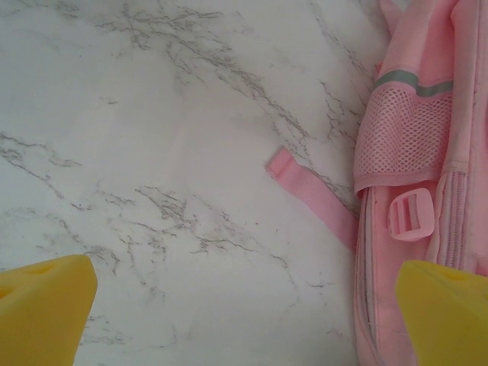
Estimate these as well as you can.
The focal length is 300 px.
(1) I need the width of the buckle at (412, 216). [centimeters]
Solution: 3 cm
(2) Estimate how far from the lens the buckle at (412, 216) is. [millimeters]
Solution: 200 mm
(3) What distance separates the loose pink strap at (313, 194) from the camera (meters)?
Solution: 0.25 m
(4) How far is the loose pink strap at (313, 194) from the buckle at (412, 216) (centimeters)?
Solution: 8 cm
